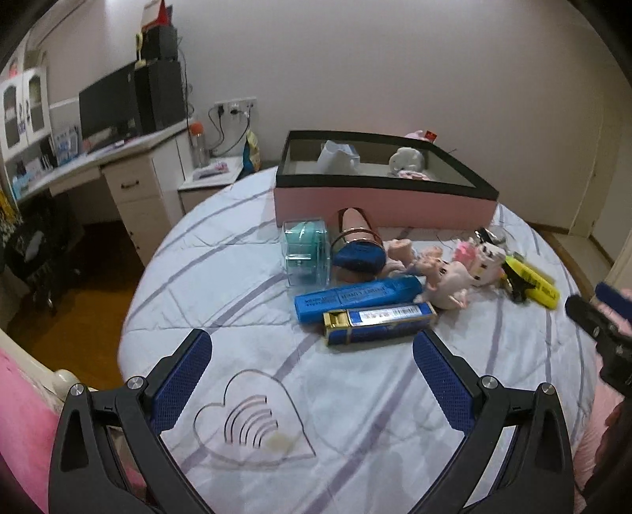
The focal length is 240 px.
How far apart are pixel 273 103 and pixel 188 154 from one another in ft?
1.736

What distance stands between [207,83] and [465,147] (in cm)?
164.3

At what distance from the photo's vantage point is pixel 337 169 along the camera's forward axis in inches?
12.16

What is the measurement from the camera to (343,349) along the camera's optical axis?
151mm

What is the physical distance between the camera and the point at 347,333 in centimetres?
14.9

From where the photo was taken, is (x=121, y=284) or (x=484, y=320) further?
(x=121, y=284)

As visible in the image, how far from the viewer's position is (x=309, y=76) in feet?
3.337

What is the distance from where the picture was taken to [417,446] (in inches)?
3.80

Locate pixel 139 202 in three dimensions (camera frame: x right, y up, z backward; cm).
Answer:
(-76.4, 25.9, -87.6)

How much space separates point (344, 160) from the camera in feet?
0.991

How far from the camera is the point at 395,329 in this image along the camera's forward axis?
152 millimetres

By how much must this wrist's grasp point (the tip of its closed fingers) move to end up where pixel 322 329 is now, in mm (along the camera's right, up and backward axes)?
(9, -13, -32)

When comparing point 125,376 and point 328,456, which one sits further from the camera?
point 125,376

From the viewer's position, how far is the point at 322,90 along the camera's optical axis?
3.512ft

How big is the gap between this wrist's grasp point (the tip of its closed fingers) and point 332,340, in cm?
3.0

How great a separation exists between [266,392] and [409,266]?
13.4 centimetres

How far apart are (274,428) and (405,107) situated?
1514 mm

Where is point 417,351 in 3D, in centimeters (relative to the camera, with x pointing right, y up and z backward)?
(5.1, -4.3, -10.2)

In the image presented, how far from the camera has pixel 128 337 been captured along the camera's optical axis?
147 millimetres

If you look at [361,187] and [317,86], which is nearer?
[361,187]

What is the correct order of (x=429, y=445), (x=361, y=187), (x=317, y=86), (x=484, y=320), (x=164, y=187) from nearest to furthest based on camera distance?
(x=429, y=445) → (x=484, y=320) → (x=361, y=187) → (x=164, y=187) → (x=317, y=86)

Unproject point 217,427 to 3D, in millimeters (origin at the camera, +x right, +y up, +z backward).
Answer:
(-52, -94, -106)

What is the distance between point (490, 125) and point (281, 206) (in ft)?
5.809

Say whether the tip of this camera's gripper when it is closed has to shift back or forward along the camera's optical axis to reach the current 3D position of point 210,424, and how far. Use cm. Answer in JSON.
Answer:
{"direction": "back", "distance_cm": 2.4}

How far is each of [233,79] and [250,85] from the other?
4.17 inches

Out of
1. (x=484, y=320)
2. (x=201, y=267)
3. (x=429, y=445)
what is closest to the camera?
(x=429, y=445)

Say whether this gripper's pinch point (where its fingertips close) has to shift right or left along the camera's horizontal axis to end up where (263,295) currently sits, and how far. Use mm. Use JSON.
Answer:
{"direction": "left", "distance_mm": 36}
